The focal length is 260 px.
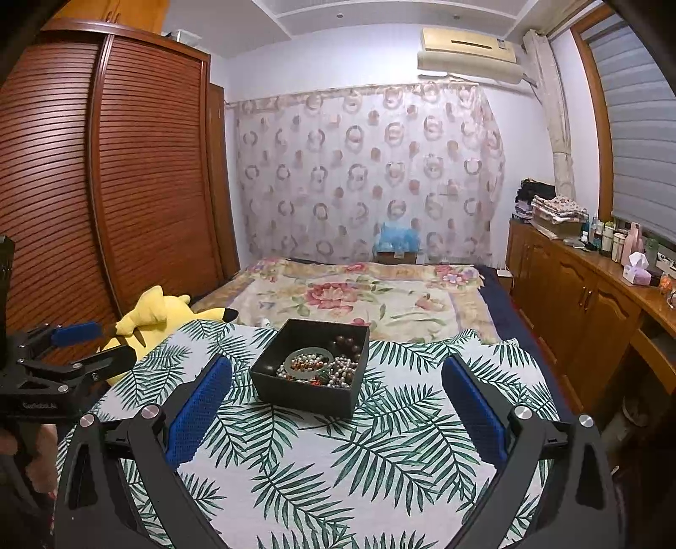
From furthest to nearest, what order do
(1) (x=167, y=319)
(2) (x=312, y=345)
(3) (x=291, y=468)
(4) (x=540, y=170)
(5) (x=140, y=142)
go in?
1. (4) (x=540, y=170)
2. (5) (x=140, y=142)
3. (1) (x=167, y=319)
4. (2) (x=312, y=345)
5. (3) (x=291, y=468)

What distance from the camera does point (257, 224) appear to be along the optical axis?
232.5 centimetres

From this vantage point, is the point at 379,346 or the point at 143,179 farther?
the point at 143,179

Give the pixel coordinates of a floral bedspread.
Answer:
[359, 296]

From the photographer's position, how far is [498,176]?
5.460ft

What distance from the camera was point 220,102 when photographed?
180.8cm

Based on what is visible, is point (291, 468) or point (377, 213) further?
point (377, 213)

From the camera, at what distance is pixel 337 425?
0.28 m

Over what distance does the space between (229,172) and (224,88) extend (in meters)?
0.90

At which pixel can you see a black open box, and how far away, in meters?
(309, 395), 0.281 meters

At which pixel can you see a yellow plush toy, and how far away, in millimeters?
[161,317], 660 millimeters

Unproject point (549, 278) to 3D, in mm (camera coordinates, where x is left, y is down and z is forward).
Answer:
(-1320, -38, 1224)

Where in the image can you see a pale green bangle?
(292, 359)

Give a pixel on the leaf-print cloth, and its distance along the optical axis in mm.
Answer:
(359, 465), 228 mm

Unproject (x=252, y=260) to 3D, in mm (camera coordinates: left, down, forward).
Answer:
(840, -241, 2497)

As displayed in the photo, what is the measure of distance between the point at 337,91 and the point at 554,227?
6.227ft

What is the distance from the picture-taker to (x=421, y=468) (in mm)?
213

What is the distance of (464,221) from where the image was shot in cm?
188.6

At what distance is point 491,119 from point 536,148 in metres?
0.46

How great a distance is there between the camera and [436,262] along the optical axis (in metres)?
2.08

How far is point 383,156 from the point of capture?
1874mm

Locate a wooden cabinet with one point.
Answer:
(592,296)

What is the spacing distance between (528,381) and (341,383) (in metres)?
0.28
